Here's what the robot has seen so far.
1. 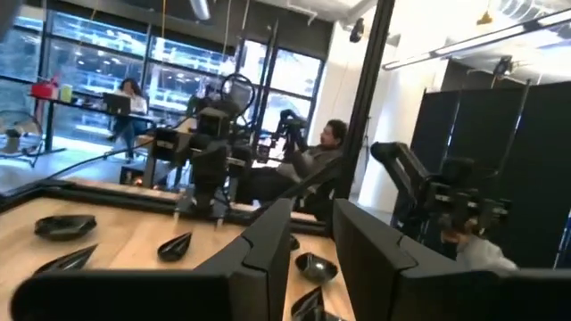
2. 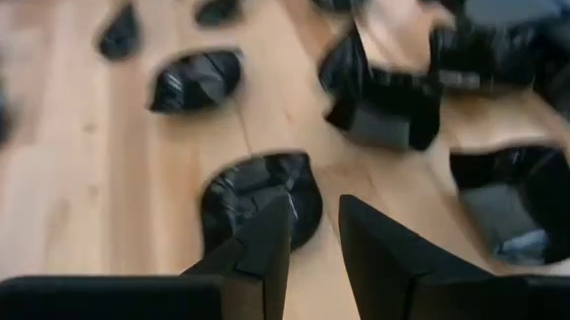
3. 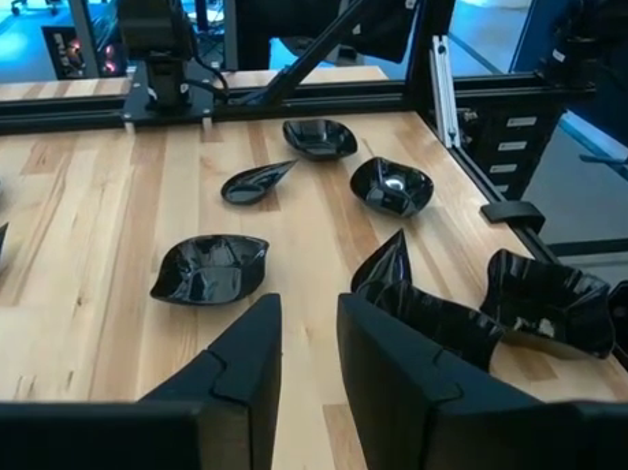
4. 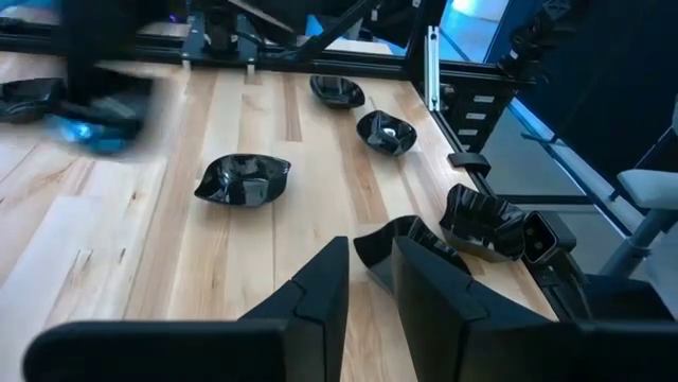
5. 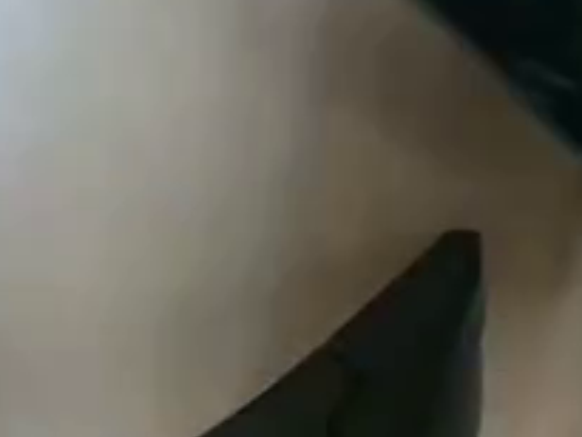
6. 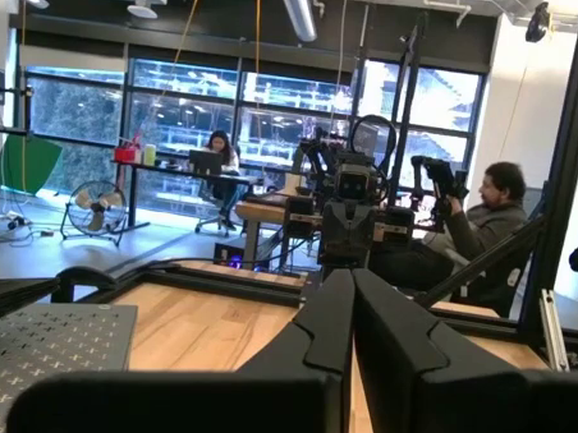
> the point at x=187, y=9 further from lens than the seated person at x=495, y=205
Yes.
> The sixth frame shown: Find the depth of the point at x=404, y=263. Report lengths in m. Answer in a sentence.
The distance from the camera to the point at x=404, y=263 is 2.31m.
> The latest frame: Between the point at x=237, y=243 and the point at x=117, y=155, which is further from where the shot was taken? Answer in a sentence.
Looking at the point at x=117, y=155 and the point at x=237, y=243, the one further back is the point at x=117, y=155.
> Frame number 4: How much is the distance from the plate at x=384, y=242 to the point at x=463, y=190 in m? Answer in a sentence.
The segment joining the plate at x=384, y=242 and the point at x=463, y=190 has a length of 0.13m.
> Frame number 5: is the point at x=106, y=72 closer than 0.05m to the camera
No.
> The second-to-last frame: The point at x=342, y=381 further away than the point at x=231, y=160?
No.
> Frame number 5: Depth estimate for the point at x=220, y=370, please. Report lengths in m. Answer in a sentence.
The point at x=220, y=370 sits 0.11m from the camera.
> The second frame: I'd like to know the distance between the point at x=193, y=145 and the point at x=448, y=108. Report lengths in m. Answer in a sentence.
The real-world distance between the point at x=193, y=145 and the point at x=448, y=108 is approximately 0.24m.
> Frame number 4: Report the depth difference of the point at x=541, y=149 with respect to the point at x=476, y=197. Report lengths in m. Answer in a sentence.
The front-to-back separation from the point at x=476, y=197 back to the point at x=541, y=149 is 1.97m.
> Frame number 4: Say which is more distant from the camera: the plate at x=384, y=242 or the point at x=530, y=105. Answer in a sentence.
Comparing how far the plate at x=384, y=242 and the point at x=530, y=105 are from the camera, the farther is the point at x=530, y=105.
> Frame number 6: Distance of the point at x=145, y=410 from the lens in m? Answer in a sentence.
The estimated depth of the point at x=145, y=410 from the camera is 0.04m.
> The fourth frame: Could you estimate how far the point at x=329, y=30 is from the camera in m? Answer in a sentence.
The point at x=329, y=30 sits 0.60m from the camera.
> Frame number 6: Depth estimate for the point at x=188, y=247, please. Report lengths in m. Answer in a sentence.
Looking through the camera, the point at x=188, y=247 is about 4.09m away.
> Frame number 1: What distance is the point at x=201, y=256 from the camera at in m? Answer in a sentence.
The camera is separated from the point at x=201, y=256 by 0.55m.
